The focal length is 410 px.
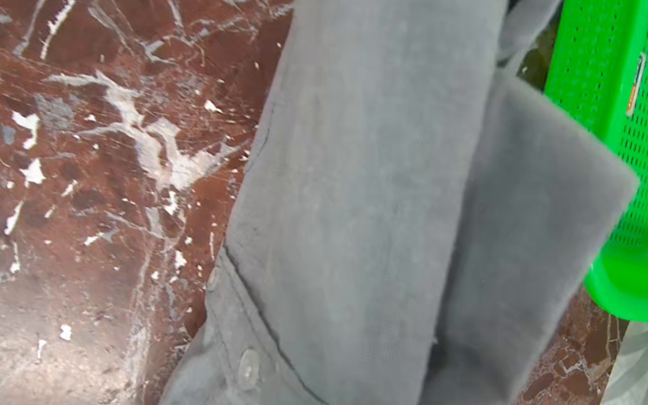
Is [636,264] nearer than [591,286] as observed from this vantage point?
No

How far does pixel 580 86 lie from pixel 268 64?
0.704 feet

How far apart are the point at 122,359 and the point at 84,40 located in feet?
0.55

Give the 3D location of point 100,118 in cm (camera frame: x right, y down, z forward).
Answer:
(-11.8, -4.1, 24.0)

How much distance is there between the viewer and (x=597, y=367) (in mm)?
390

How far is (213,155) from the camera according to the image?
25.9 centimetres

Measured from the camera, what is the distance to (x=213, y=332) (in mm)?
245

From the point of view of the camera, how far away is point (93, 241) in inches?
9.60

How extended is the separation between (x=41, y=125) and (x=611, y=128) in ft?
1.03

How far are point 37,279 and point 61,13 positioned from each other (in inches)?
5.12

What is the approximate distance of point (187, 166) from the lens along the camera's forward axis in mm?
255

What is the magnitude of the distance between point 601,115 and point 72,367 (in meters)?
0.34

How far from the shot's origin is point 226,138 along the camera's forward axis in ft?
0.86

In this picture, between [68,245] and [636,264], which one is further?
[636,264]

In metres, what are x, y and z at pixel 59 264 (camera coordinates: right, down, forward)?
(-0.141, 0.032, 0.240)

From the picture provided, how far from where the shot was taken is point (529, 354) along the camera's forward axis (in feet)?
0.28

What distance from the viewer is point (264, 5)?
26.1 cm

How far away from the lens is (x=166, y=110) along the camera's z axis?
0.25m

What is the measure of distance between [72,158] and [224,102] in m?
0.08

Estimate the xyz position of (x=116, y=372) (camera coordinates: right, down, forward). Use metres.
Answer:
(-0.119, 0.093, 0.253)
